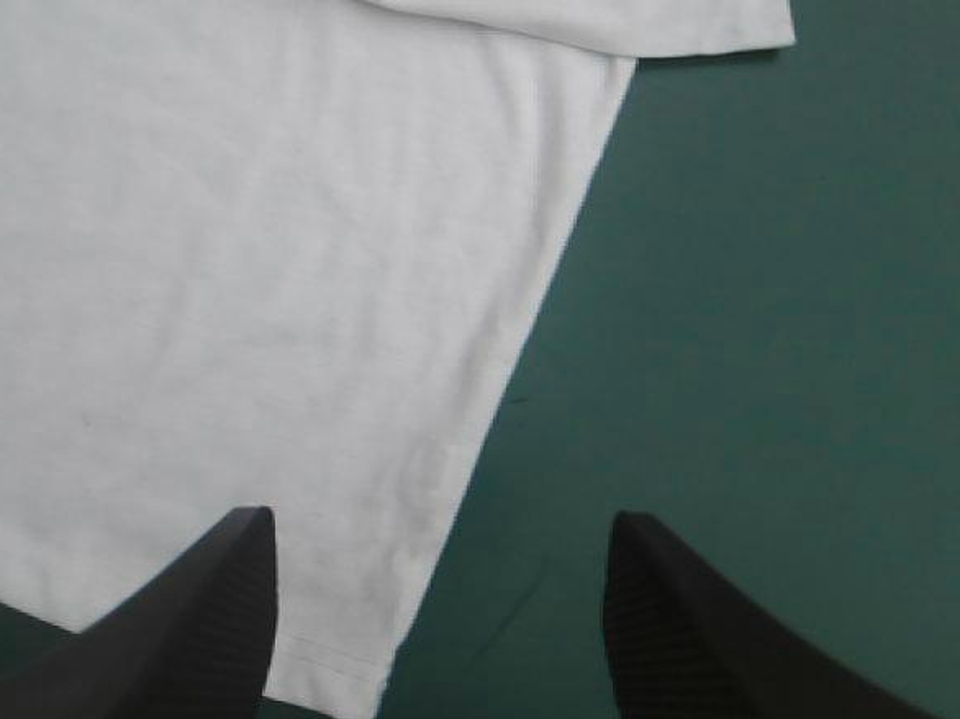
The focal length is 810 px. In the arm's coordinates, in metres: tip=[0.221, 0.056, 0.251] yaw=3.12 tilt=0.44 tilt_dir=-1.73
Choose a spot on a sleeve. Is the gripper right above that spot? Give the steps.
Sleeve: pixel (629, 28)
Going straight down, the gripper lands at: (405, 479)
Gap right in the image ≈ 0.080 m
Gap up in the image ≈ 0.169 m
Image right, in the arm's axes = (cos(yaw), sin(yaw)) = (cos(3.12), sin(3.12)) = (-1.000, 0.022)
Image up, in the arm's axes = (-sin(yaw), cos(yaw)) = (-0.022, -1.000)
Move = gap right × image right + gap up × image up = 0.080 × (-1.000, 0.022) + 0.169 × (-0.022, -1.000) = (-0.084, -0.167) m
Goal = tip + move = (0.221, 0.056) + (-0.084, -0.167) = (0.137, -0.111) m
Distance to move = √((-0.084)² + (-0.167)²) = 0.187 m
Lined up (within 0.02 m)? 0.187 ≥ 0.02, so no
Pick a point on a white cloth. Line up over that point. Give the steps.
White cloth: pixel (236, 244)
Going straight down, the gripper lands at: (405, 479)
Gap right in the image ≈ -0.062 m
Gap up in the image ≈ 0.083 m
Image right, in the arm's axes = (cos(yaw), sin(yaw)) = (cos(3.12), sin(3.12)) = (-1.000, 0.022)
Image up, in the arm's axes = (-sin(yaw), cos(yaw)) = (-0.022, -1.000)
Move = gap right × image right + gap up × image up = -0.062 × (-1.000, 0.022) + 0.083 × (-0.022, -1.000) = (0.060, -0.084) m
Goal = tip + move = (0.221, 0.056) + (0.060, -0.084) = (0.281, -0.028) m
Distance to move = √(0.060² + (-0.084)²) = 0.103 m
Lined up to begin with (within 0.02 m)? 0.103 ≥ 0.02, so no
